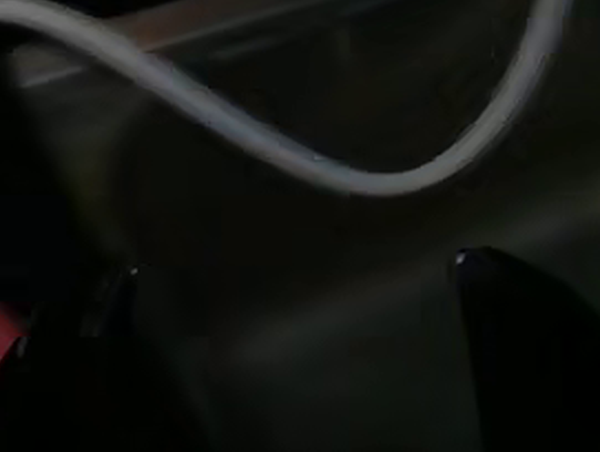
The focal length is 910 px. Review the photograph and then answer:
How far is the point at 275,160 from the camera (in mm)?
382

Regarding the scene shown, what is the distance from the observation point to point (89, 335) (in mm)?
89

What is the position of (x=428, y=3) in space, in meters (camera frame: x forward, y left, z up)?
(0.427, -0.061, 0.106)

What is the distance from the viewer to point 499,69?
475 mm

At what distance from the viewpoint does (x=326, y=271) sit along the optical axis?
469 millimetres

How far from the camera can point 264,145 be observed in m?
0.38

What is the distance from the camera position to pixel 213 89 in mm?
384

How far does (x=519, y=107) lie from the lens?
44.8cm

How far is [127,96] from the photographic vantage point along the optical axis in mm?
350

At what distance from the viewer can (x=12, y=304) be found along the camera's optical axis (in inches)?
9.57
